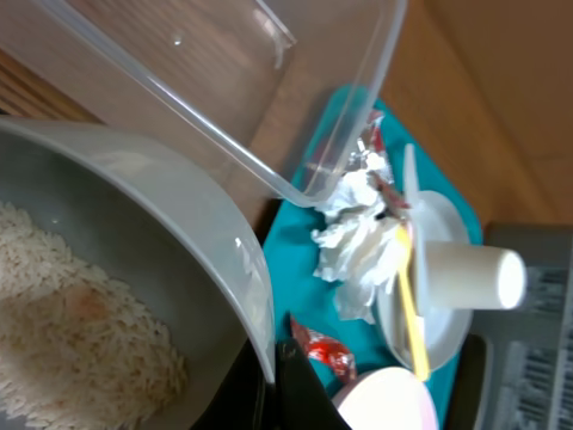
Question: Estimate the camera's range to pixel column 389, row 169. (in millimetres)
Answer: Roughly 388 mm.

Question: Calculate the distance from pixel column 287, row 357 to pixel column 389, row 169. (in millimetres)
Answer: Close to 335 mm.

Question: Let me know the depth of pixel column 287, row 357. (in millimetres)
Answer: 78 mm or so.

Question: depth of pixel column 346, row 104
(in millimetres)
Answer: It's 246 mm away.

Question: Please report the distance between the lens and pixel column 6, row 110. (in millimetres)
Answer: Pixel column 6, row 110 sits about 201 mm away.

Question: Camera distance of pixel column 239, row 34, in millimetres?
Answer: I'd say 300 mm.

